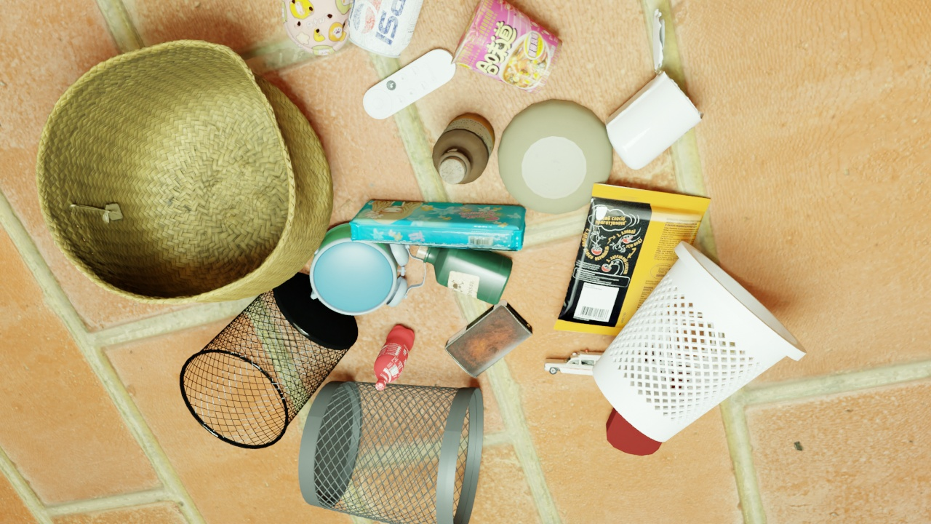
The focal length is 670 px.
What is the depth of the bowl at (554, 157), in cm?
85.8
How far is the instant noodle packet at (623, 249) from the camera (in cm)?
90.5
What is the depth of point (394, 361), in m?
0.948
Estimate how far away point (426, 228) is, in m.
0.876
